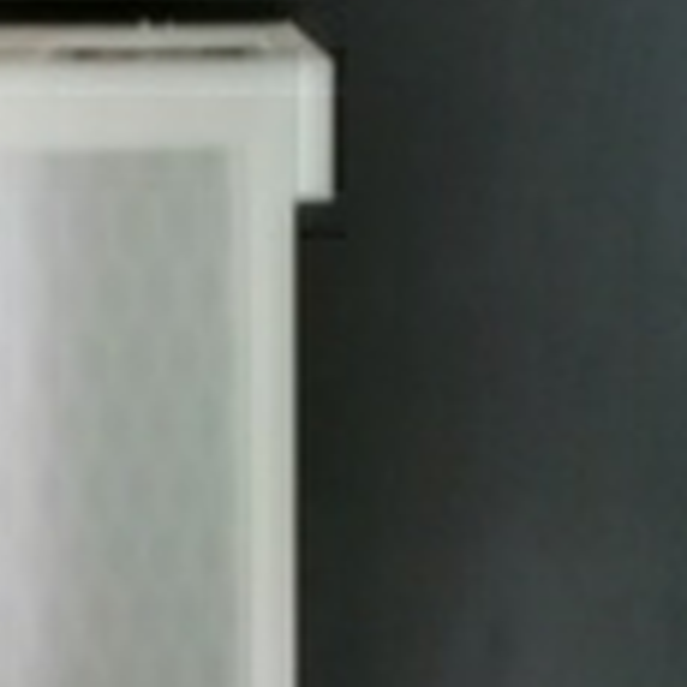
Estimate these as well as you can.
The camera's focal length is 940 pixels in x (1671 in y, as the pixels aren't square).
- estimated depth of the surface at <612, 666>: 6.3 inches
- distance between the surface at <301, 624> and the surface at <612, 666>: 2.1 inches
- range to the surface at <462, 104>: 5.7 inches
